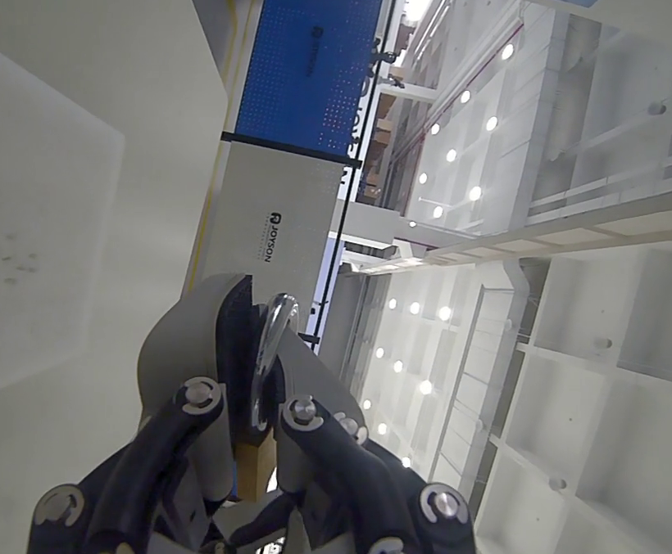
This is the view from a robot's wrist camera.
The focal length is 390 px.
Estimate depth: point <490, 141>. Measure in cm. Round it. 587cm
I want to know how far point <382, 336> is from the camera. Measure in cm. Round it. 747cm
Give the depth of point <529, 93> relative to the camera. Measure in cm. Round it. 533cm
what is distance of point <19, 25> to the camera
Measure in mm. 176mm
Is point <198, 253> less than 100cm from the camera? no
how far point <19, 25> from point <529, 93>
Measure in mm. 6093mm
